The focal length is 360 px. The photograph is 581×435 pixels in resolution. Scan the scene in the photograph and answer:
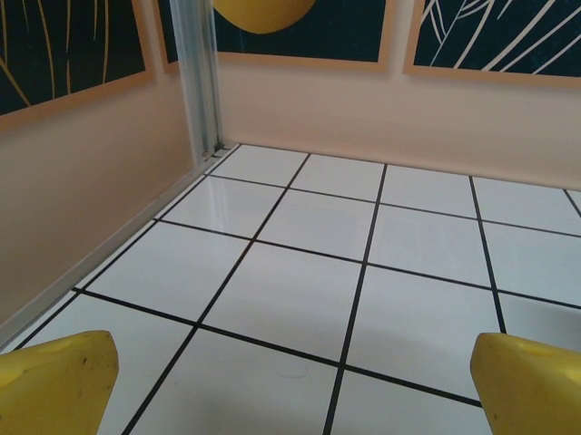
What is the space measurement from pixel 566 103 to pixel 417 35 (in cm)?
18.0

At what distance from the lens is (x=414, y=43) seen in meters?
0.41

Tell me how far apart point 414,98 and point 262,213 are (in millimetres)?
239

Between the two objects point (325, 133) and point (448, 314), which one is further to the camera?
point (325, 133)

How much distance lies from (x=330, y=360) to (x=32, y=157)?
28.2cm

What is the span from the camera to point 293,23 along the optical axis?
17.16 inches

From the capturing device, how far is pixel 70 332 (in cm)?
23.8

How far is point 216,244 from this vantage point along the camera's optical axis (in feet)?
1.04

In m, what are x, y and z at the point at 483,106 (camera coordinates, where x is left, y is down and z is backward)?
(-0.227, -0.132, -0.416)

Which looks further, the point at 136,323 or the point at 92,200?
the point at 92,200

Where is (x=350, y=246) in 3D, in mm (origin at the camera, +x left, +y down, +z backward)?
(-55, 23, -317)

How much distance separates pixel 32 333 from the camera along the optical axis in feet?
0.78

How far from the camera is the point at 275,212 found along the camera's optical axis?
36.1 centimetres

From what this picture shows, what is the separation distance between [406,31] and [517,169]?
0.21 metres

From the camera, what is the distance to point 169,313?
252 mm

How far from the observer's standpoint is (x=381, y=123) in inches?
18.06

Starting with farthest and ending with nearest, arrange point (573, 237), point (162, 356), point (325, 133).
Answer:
point (325, 133) → point (573, 237) → point (162, 356)

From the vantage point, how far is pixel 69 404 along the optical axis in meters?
0.07

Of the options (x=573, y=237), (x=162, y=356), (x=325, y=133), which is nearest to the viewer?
(x=162, y=356)

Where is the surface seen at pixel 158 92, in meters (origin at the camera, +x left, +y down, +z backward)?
(0.157, -0.153, -0.431)

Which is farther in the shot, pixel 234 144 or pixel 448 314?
pixel 234 144

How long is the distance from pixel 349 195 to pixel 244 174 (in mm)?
128

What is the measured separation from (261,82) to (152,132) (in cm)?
15.8
